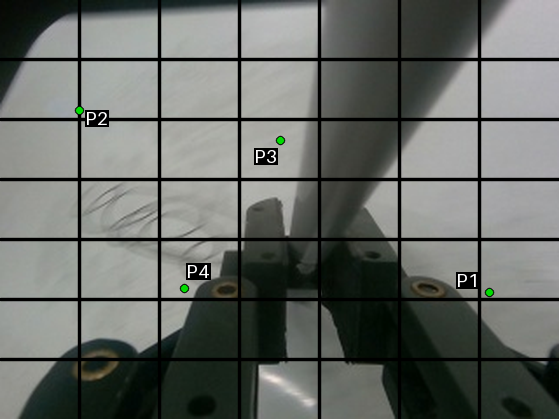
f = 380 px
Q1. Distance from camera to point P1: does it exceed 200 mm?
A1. nope

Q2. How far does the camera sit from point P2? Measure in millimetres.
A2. 227

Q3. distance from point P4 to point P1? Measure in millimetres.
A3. 104

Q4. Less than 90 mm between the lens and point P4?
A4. nope

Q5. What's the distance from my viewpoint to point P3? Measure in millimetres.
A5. 149

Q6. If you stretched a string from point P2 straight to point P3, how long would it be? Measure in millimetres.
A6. 148

